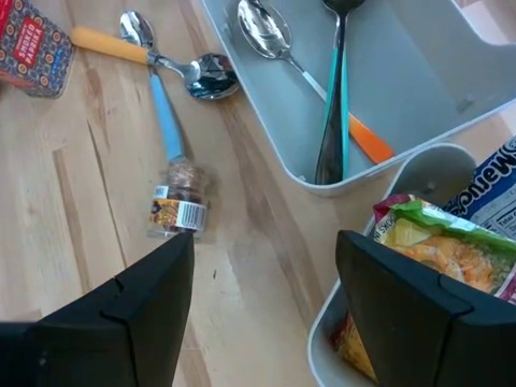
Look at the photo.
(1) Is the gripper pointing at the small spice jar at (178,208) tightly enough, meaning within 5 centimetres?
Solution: nope
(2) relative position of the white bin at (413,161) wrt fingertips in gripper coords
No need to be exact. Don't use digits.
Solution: eight centimetres to the right / one centimetre up / eight centimetres forward
